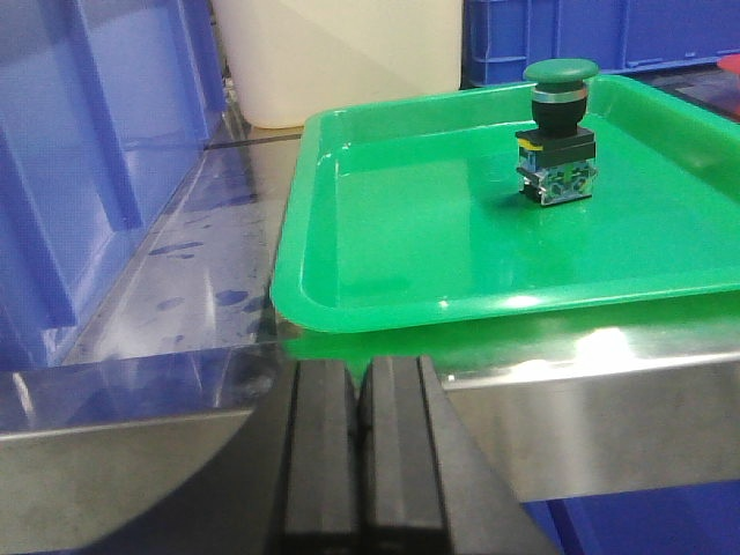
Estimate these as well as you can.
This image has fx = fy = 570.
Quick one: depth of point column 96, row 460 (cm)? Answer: around 19.1 centimetres
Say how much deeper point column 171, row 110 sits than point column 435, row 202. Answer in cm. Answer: around 8.2 centimetres
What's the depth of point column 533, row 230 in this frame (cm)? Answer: around 31.1 centimetres
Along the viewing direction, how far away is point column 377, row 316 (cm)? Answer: around 20.2 centimetres
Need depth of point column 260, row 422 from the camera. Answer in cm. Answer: around 9.0 centimetres
